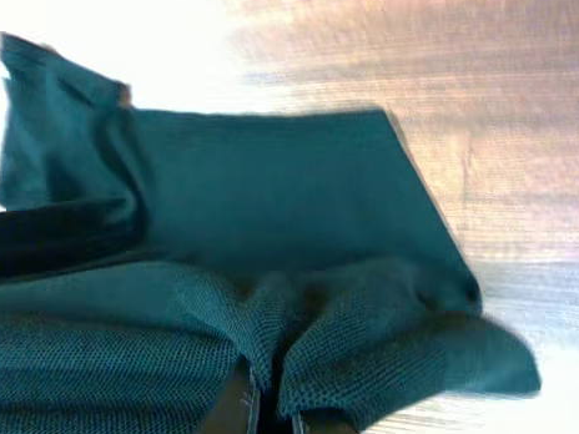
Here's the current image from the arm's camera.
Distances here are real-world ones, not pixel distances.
- Say how far the spot at [285, 230] is from the spot at [58, 45]. A rough figure will do.
- 311 mm
- Which of the two, the spot at [207, 44] or the spot at [515, 60], is further from the camera?
- the spot at [207, 44]
- Kindly provide the distance between the spot at [515, 60] and the spot at [225, 207]. A rough figure will do.
- 259 mm
- i need the depth for the spot at [225, 207]
A rough figure will do.
- 360 mm
- farther from camera: the spot at [58, 45] or the spot at [285, 230]?
- the spot at [58, 45]
